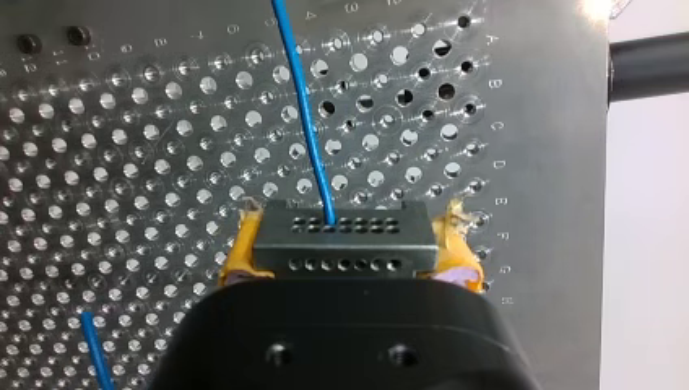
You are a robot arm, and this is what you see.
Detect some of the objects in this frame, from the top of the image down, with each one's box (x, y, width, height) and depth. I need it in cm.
1. perforated metal plate: [0, 0, 608, 390], 27.5 cm
2. black metal tube: [611, 32, 78, 69], 24.2 cm

